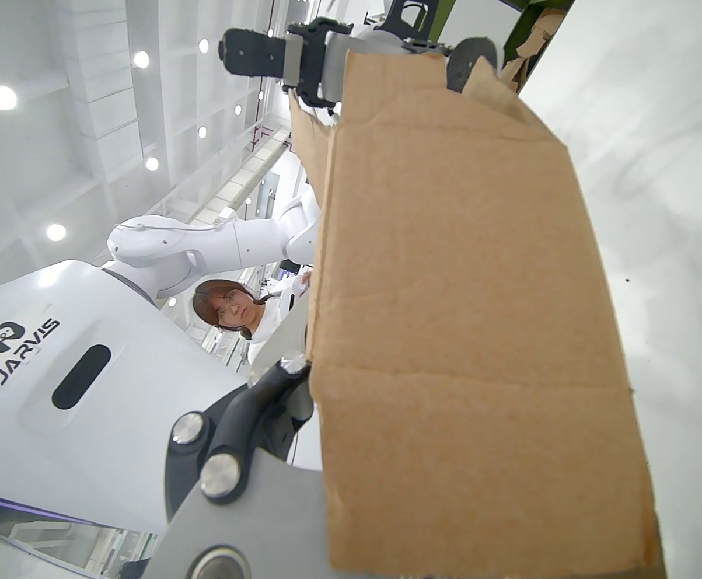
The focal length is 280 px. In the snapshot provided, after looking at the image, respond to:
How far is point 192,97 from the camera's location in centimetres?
421.9

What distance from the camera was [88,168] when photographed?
3.38 m

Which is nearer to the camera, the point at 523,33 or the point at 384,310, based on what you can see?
the point at 384,310

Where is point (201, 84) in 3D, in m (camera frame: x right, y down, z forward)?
(-2.524, -3.441, 4.285)

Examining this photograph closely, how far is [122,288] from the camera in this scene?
337 millimetres

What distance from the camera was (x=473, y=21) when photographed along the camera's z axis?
2.954 ft

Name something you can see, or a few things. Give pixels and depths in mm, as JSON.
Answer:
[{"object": "carton", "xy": [470, 314], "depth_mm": 62}]

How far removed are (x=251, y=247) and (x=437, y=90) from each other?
0.45 meters

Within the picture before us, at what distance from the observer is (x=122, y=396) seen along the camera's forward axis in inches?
10.90

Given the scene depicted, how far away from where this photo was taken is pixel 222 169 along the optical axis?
218.71 inches

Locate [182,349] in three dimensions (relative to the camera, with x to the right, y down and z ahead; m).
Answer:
(-0.222, 0.079, 0.351)

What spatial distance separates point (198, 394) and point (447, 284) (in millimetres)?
368

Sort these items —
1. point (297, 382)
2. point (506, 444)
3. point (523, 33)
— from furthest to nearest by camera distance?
point (523, 33)
point (297, 382)
point (506, 444)

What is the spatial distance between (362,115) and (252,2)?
7053 mm

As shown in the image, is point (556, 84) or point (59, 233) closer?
point (556, 84)

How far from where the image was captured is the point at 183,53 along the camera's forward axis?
3.71 meters

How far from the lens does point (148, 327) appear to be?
1.077 feet

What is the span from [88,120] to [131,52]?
3.844 feet
